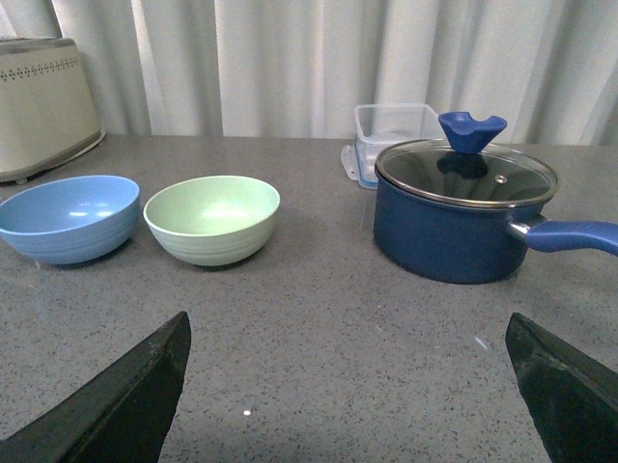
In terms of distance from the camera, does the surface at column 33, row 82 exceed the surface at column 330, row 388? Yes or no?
yes
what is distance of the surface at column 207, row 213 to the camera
450 mm
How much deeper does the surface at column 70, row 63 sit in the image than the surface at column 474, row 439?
413 mm
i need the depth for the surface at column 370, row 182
554 mm
